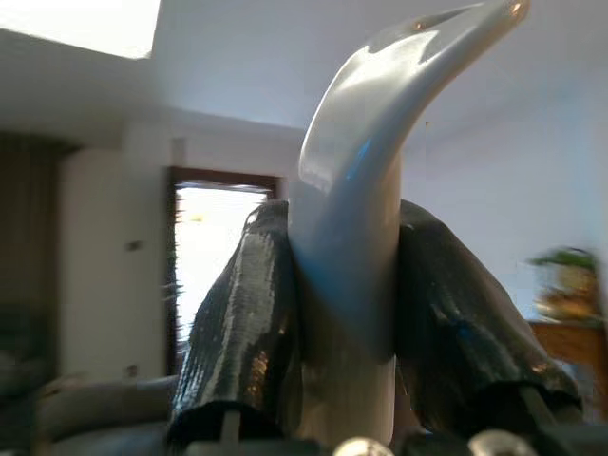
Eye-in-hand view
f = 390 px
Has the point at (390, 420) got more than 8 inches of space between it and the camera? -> No.
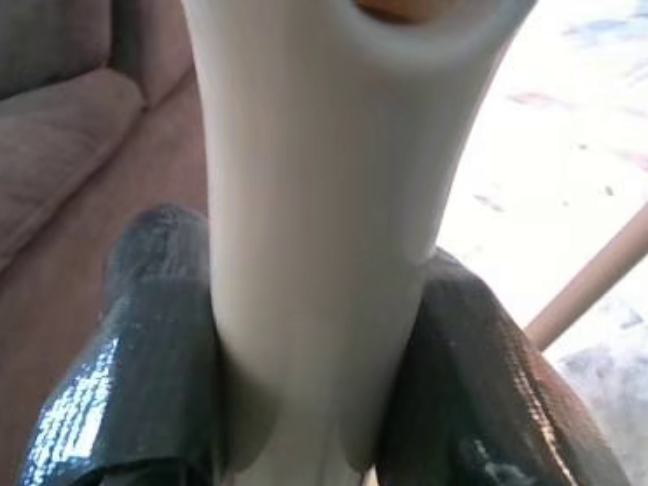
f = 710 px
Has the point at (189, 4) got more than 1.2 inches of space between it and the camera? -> Yes.
